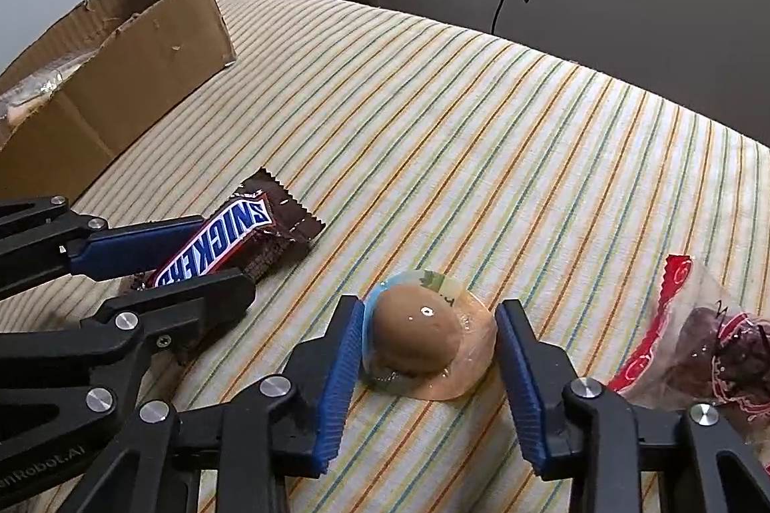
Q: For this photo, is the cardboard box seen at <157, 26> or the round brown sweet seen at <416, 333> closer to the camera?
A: round brown sweet
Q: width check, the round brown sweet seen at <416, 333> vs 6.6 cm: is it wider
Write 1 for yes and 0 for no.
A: 0
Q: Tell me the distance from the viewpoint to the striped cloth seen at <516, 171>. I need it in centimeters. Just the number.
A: 16.0
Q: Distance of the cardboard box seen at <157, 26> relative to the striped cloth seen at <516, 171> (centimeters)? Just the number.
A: 19.7
